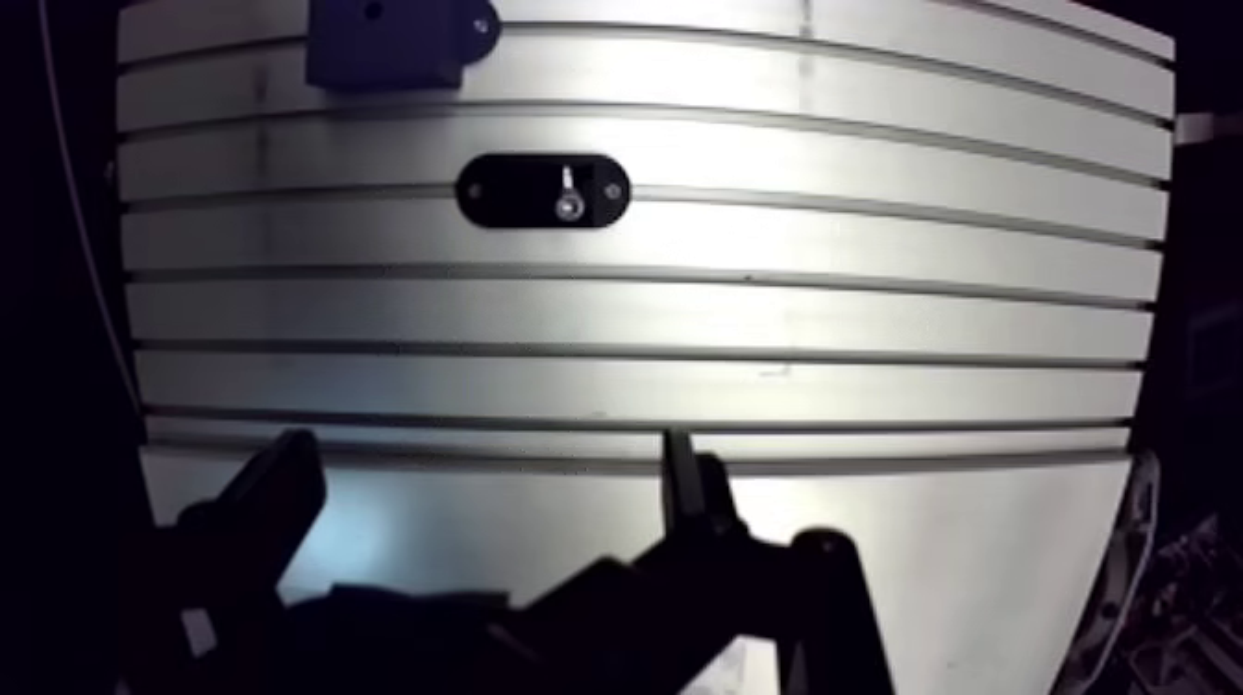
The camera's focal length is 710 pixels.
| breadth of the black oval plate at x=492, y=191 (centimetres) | 4.5 |
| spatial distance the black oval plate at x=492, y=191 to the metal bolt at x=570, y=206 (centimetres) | 5.2 |
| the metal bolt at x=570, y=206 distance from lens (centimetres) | 38.9 |
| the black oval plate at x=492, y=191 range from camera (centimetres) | 40.5 |
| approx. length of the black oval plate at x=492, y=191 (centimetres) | 10.3 |
